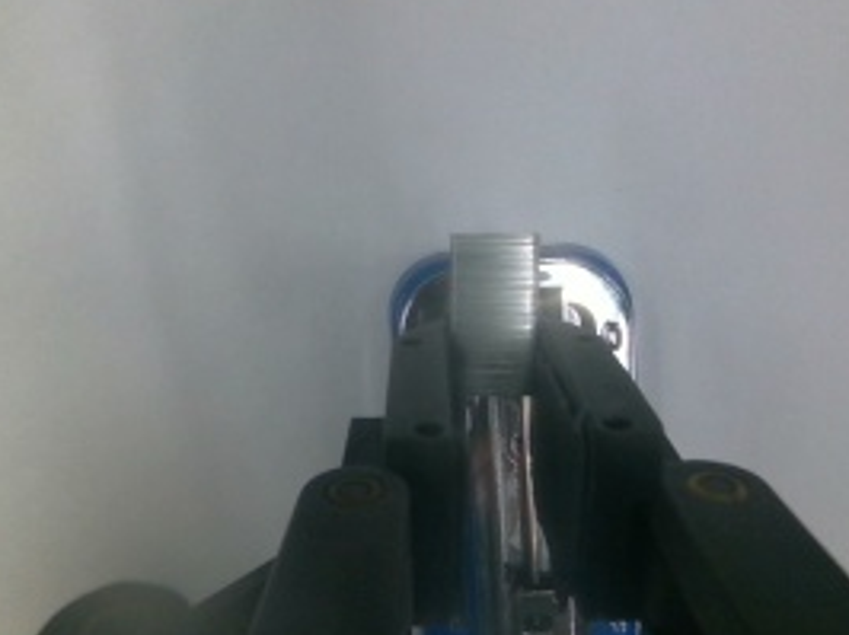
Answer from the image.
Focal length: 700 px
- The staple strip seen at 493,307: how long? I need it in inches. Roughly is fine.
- 1 in
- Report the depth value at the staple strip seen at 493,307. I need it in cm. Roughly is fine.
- 11 cm
